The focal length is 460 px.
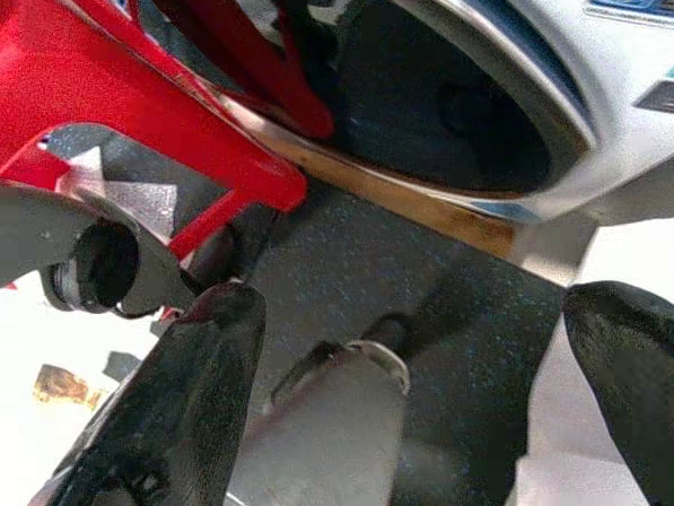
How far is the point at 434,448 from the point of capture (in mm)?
650

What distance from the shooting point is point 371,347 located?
36.2 cm

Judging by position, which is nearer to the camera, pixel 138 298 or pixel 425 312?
pixel 138 298

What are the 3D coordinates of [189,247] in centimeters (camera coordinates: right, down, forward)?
(-18.8, -0.7, 58.2)

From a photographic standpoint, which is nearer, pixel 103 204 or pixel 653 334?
pixel 653 334

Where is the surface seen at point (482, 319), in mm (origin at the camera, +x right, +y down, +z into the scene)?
(205, 93, 640)

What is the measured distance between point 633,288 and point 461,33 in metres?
0.145

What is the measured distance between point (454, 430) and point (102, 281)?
50.1 centimetres

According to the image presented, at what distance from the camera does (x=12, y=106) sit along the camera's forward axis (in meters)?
0.324

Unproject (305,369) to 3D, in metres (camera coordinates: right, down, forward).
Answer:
(-0.021, 0.076, 0.299)

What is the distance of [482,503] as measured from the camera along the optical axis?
0.630 m

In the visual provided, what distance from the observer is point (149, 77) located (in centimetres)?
39.0

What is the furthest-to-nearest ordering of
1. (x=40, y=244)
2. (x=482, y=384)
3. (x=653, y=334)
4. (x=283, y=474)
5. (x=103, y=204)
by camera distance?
(x=482, y=384) → (x=103, y=204) → (x=40, y=244) → (x=283, y=474) → (x=653, y=334)

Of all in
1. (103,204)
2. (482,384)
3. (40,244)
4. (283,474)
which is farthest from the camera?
(482,384)

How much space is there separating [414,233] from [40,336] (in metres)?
0.695

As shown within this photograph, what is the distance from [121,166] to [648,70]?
30.69 inches

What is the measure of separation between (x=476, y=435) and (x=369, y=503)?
52.4 cm

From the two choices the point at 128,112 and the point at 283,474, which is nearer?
the point at 283,474

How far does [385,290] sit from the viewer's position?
671mm

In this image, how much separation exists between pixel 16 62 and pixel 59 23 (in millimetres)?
40

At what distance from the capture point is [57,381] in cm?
81.6

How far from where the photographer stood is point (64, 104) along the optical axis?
0.348 meters

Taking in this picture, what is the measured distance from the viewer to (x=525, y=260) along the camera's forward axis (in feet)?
2.318
